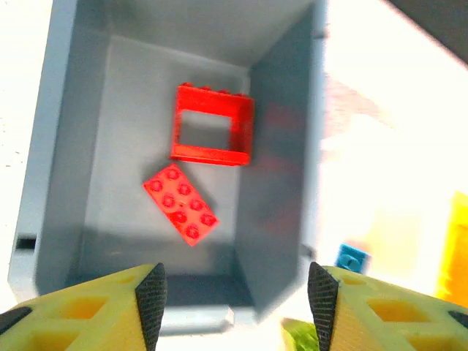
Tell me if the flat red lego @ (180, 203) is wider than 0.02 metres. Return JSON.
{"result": true}

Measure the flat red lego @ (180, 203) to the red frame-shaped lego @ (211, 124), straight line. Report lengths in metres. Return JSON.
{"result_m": 0.081}

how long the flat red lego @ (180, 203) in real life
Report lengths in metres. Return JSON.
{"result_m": 0.065}

